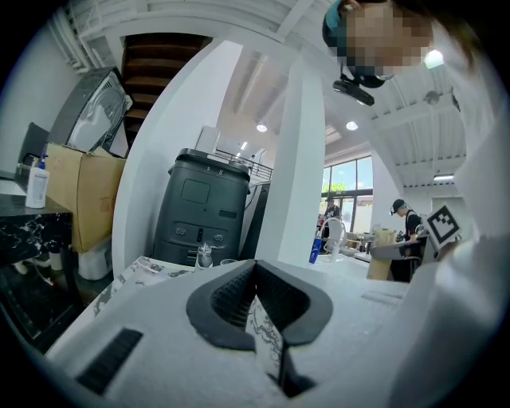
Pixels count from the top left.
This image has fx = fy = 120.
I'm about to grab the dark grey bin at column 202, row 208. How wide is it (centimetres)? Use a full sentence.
For the dark grey bin at column 202, row 208, the width is 52.5 centimetres.
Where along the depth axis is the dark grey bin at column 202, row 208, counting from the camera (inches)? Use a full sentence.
From where the picture was taken, the dark grey bin at column 202, row 208 is about 26.8 inches away.
